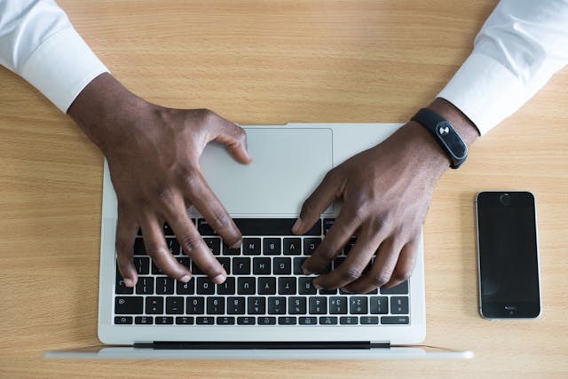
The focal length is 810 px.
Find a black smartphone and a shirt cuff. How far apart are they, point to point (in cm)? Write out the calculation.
Black smartphone: at (508, 255), depth ≈ 75.5 cm
Shirt cuff: at (62, 67), depth ≈ 75.5 cm
Difference in the image plane ≈ 44.8 cm
Depth difference = 75.5 − 75.5 = 0.0 cm
Distance = √(difference in the image plane² + depth difference²) = √(44.8² + 0.0²) = 44.8 cm
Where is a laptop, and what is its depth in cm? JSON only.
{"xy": [261, 269], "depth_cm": 74.3}
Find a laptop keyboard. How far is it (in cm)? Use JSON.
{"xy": [253, 285], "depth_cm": 74.1}
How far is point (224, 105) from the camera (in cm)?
77.9
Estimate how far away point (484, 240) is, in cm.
75.8
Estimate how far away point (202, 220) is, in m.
0.751
